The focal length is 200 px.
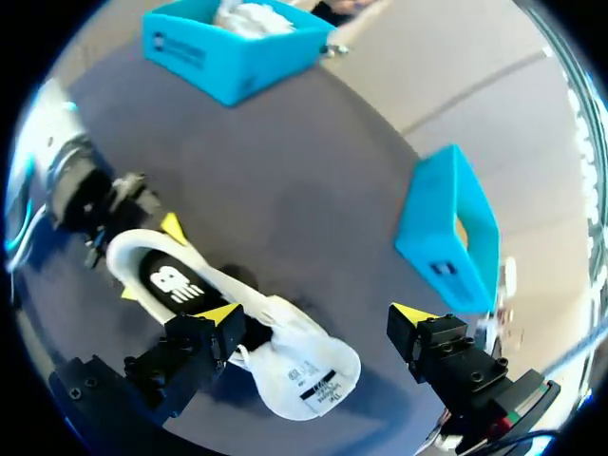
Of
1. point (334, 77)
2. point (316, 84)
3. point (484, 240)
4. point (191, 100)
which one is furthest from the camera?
point (484, 240)

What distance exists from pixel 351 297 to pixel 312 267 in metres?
0.089

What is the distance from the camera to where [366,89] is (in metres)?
1.219

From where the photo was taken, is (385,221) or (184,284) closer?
(184,284)

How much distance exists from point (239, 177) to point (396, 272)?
0.339m

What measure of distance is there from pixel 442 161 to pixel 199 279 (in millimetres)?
529

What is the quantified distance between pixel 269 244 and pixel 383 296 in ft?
0.770

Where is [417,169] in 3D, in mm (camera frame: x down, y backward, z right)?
(-176, -481, 275)

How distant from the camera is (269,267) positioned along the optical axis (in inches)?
10.70

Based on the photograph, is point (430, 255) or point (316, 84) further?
point (316, 84)

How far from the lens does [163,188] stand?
21.6 centimetres

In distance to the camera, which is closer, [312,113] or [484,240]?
[312,113]

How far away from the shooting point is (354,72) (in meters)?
1.162

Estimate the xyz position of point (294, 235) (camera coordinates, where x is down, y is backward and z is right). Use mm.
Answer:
(2, -297, -35)

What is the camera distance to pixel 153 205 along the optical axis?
16.7 cm

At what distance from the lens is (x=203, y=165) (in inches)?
9.81

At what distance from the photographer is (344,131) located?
1.284 feet

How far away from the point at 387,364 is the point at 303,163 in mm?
426

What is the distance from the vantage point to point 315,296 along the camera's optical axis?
295 millimetres

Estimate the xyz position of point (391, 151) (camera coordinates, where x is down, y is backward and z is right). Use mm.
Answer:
(-210, -457, 190)

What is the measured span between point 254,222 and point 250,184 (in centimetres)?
5.8

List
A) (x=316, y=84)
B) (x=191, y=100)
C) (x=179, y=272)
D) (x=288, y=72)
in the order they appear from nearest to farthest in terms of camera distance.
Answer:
(x=179, y=272) → (x=191, y=100) → (x=288, y=72) → (x=316, y=84)

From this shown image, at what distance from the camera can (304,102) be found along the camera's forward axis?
0.359 meters
